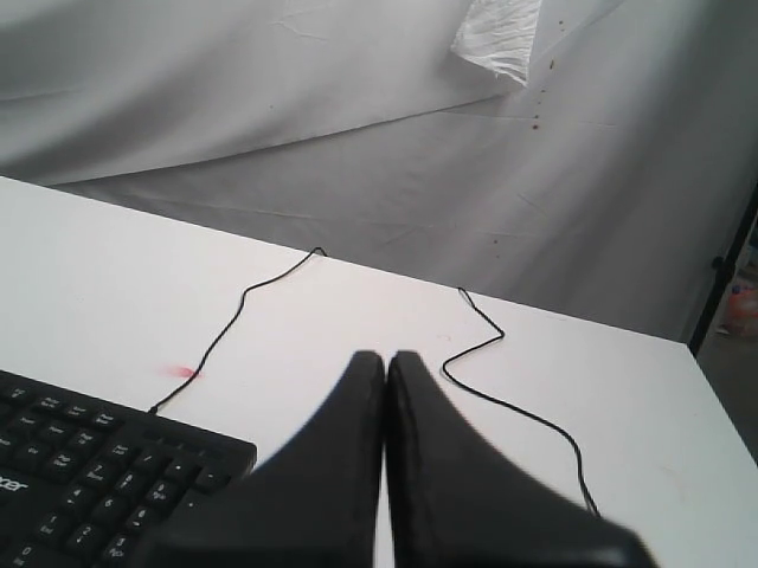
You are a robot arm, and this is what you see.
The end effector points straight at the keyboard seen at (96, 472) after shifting 16 cm to the left and 15 cm down.
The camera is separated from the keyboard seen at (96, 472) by 33 cm.
